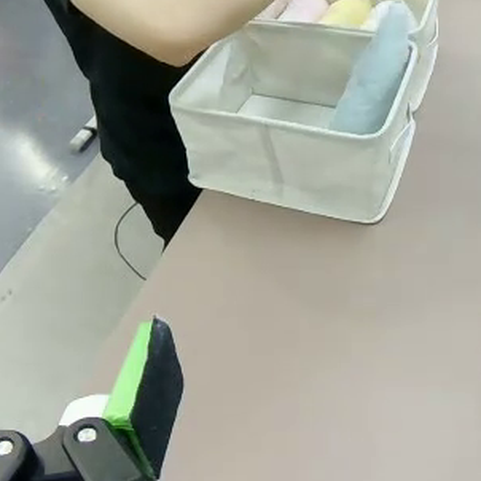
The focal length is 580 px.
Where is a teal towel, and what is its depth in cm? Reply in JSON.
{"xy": [375, 74], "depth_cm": 70.4}
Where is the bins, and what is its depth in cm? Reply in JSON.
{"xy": [300, 128], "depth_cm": 64.5}
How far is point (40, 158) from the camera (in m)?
2.274
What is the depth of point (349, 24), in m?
0.935
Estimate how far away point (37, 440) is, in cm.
136.8
